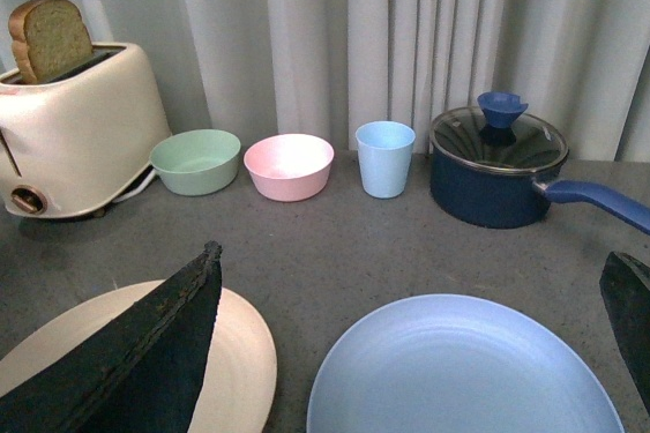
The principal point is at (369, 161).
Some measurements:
Assuming camera axes x right, y down, z forward, what's the position vector of the dark blue saucepan with respect to the gripper fingertips, in m? Answer: (0.140, -0.028, 0.423)
